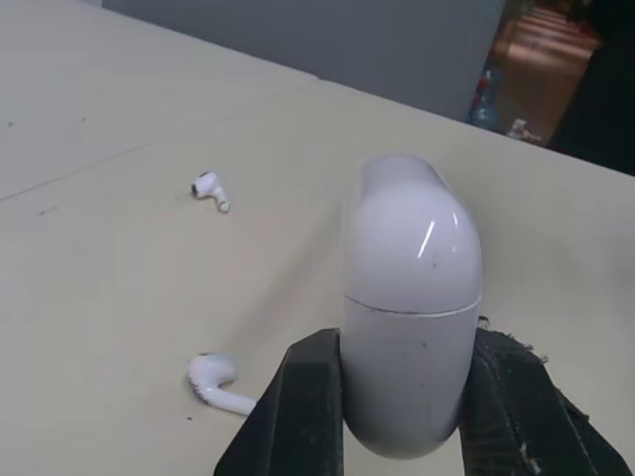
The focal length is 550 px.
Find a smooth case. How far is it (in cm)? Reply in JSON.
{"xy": [413, 315], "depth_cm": 7.1}
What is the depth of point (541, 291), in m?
0.305
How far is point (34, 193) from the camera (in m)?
0.281
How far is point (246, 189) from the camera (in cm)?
33.2
